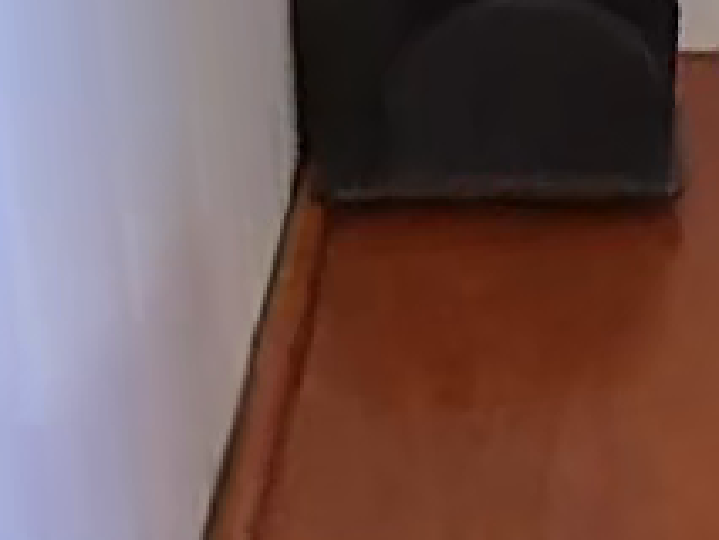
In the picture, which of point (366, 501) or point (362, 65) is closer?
point (366, 501)

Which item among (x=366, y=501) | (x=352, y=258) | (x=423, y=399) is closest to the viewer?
(x=366, y=501)

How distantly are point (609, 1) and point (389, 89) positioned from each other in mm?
108

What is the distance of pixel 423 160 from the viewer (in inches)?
34.40

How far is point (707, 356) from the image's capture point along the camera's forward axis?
0.837m

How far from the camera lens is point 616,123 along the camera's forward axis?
872 millimetres

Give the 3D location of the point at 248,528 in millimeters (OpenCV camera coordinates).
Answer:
(-39, 92, 687)

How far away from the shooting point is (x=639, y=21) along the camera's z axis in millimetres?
851

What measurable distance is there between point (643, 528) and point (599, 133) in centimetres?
21.7

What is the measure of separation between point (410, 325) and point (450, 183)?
0.301 feet

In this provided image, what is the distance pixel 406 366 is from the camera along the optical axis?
79.7 cm

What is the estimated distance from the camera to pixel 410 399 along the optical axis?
78.5 centimetres

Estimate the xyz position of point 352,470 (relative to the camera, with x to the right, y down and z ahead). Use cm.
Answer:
(-0.2, 7.6, 72.7)

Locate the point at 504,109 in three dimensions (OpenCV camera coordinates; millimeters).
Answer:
(65, -71, 853)

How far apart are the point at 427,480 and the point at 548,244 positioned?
17.2cm

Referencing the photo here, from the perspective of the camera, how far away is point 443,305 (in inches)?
32.82

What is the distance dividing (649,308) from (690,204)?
7.1 cm

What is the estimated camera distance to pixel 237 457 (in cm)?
71.6

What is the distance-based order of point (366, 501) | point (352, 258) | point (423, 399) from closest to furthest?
point (366, 501)
point (423, 399)
point (352, 258)

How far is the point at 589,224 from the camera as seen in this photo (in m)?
0.877

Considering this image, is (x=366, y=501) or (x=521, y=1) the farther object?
(x=521, y=1)

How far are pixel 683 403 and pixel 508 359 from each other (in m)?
0.076
